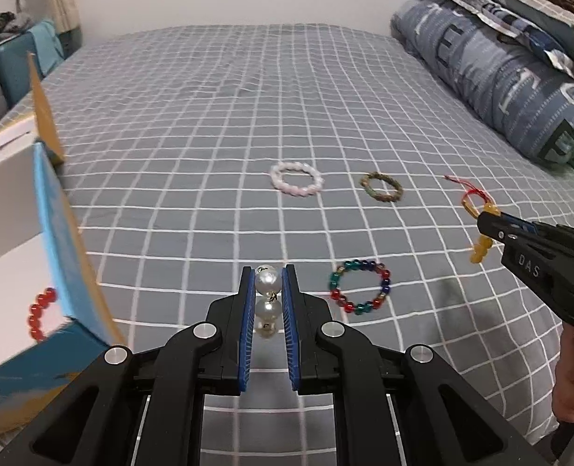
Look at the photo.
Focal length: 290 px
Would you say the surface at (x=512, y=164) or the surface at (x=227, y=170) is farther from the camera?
the surface at (x=512, y=164)
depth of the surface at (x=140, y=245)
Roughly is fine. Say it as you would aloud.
twenty-nine centimetres
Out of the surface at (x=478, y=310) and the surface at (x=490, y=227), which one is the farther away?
the surface at (x=478, y=310)
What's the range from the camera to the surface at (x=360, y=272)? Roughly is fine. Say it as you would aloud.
twenty-nine centimetres
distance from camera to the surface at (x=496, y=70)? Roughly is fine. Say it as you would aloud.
fifty-one centimetres
